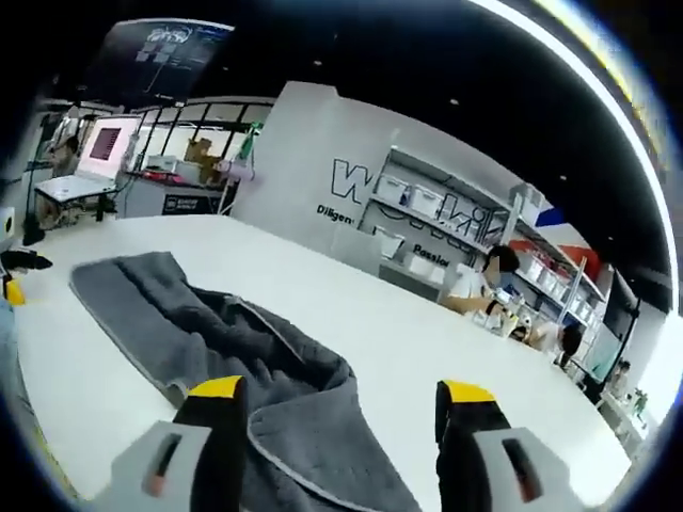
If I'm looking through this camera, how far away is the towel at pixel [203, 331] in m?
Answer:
0.272 metres
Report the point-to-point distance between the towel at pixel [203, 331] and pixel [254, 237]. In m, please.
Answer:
0.766 metres
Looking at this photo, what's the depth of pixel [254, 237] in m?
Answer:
0.967 metres
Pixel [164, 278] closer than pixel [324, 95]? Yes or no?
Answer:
yes
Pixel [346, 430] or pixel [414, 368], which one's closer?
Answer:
pixel [346, 430]
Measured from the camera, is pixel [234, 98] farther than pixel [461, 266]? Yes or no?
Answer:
yes
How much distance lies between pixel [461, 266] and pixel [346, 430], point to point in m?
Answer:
2.298 metres
